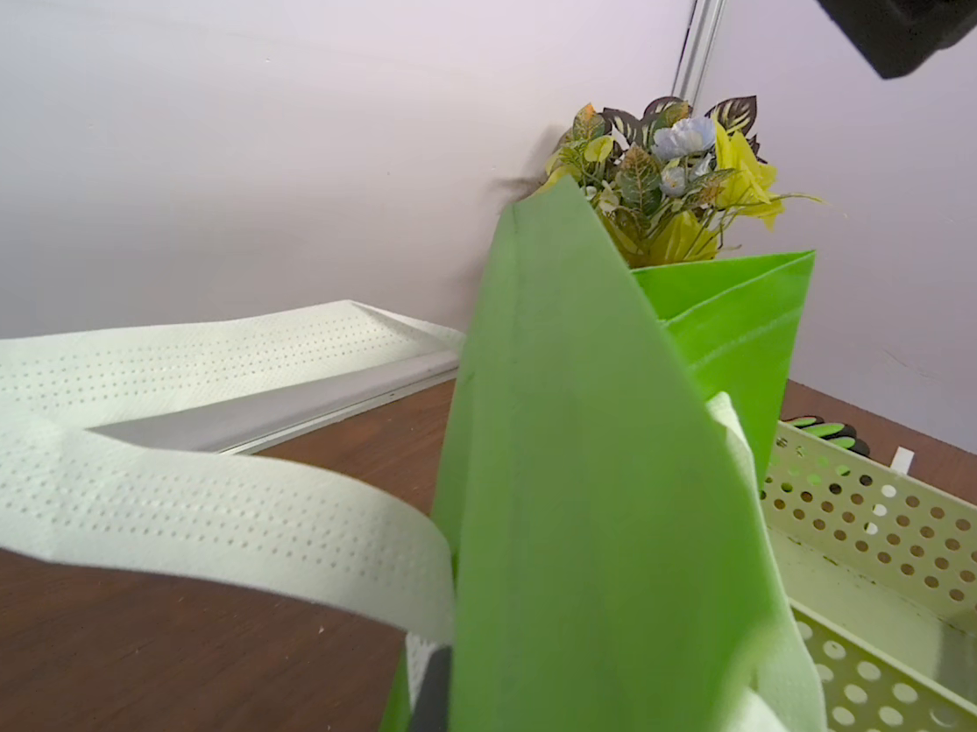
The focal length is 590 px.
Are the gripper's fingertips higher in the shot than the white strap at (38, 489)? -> no
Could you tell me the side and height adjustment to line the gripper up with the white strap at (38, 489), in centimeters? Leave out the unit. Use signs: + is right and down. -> (-7.0, -1.9)
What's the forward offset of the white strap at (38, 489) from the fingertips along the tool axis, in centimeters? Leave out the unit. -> 1.5
